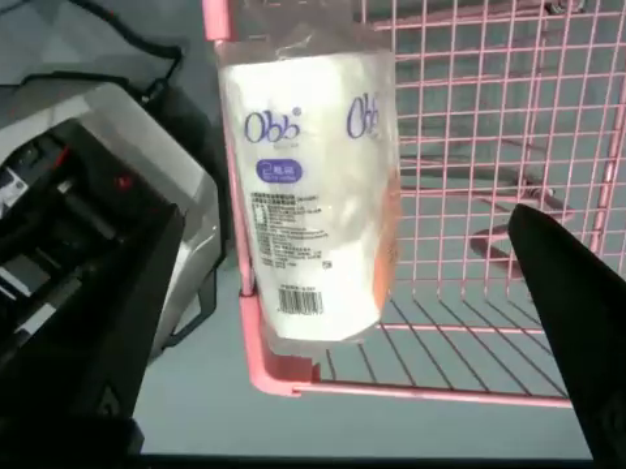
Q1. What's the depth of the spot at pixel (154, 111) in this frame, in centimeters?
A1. Approximately 77.7 cm

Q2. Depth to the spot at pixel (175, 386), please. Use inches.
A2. Approximately 39.8 in

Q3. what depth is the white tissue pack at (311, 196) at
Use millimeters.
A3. Approximately 219 mm

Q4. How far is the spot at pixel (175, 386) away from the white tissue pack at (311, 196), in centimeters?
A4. Approximately 94.0 cm

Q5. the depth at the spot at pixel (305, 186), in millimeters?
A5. Approximately 217 mm

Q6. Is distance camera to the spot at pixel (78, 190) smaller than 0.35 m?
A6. No

